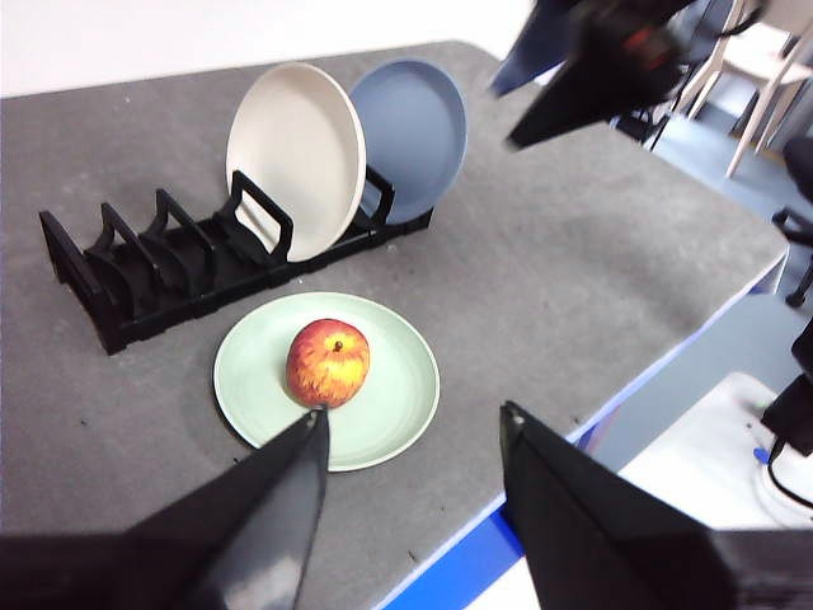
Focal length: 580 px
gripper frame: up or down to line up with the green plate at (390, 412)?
down
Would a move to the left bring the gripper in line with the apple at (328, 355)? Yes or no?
yes
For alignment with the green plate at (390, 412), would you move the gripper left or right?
left
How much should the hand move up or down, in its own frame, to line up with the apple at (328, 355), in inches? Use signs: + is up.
-5.3
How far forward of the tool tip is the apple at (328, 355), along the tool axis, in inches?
12.5
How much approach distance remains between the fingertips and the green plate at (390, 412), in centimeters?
34.2
